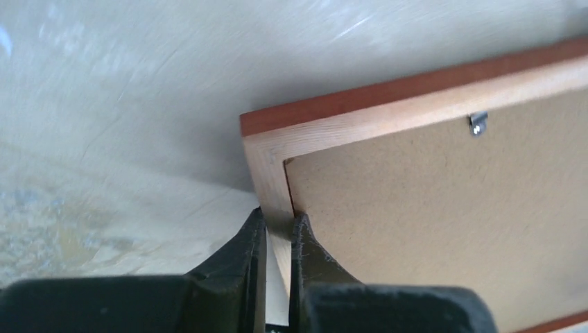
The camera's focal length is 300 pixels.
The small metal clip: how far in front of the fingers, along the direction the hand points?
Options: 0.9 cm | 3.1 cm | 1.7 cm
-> 3.1 cm
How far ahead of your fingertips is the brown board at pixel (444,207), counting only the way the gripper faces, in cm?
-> 1.9 cm
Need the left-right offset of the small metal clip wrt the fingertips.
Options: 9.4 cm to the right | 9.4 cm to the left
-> 9.4 cm to the right
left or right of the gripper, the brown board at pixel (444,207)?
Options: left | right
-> right
